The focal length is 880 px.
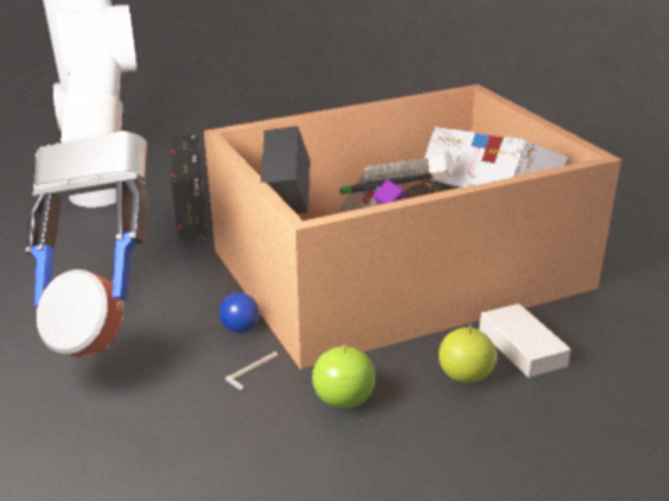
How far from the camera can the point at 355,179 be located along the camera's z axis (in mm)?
1219

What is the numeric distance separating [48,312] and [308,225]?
274mm

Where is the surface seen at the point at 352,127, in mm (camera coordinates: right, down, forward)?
(23, -163, 1181)

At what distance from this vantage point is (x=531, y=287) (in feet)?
3.426

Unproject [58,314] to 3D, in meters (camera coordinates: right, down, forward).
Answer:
(-0.274, 0.064, 0.860)

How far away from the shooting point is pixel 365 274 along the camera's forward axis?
930 millimetres

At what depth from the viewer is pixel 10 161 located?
1475 millimetres

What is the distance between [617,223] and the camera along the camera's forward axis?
49.16 inches

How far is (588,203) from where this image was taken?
3.353ft

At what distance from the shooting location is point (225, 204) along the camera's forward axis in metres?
1.090

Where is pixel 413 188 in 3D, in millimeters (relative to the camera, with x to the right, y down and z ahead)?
(109, -86, 1235)

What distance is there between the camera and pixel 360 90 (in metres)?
1.771

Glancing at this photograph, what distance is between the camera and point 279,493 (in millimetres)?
781
